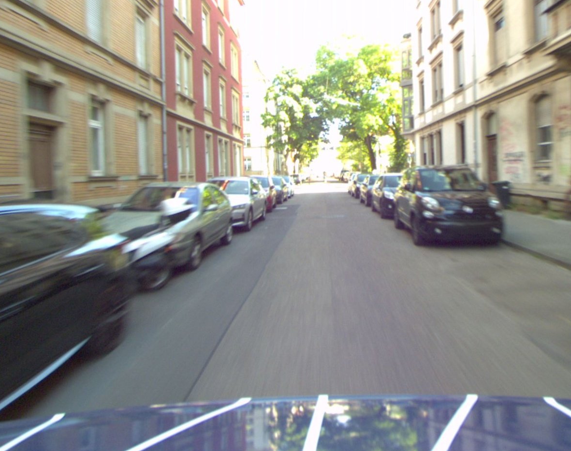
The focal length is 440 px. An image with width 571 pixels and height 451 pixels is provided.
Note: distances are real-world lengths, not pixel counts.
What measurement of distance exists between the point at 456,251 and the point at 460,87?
12796 millimetres

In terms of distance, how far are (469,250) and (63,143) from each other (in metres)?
9.26

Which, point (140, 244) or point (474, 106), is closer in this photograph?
point (140, 244)

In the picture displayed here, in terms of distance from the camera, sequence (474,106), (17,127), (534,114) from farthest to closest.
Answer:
(474,106) → (534,114) → (17,127)

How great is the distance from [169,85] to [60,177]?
26.2ft

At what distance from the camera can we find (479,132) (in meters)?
16.3

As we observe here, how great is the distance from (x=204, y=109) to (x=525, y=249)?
687 inches

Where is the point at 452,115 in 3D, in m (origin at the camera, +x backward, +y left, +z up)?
(-18.98, -7.66, 5.01)

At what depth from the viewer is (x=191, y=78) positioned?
19.8 m

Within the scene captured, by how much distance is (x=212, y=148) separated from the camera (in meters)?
23.7

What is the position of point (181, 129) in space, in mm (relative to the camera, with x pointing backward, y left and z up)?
(-18696, 4303, 4119)

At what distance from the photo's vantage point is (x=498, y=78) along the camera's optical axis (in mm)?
14093

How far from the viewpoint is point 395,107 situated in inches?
1946

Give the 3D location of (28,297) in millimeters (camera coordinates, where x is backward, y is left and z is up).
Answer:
(-3258, 1728, -470)

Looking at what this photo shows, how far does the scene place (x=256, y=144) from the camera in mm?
57794

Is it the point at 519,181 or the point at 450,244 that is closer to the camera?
the point at 450,244

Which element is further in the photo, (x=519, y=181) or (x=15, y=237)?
(x=519, y=181)

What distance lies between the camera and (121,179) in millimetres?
13250

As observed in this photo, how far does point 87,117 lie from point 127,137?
91.3 inches

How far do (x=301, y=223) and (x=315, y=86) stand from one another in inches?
1865

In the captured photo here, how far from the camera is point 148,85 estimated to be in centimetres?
1507

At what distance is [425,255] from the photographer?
852 centimetres

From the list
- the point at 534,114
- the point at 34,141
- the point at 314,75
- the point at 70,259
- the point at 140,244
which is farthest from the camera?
the point at 314,75
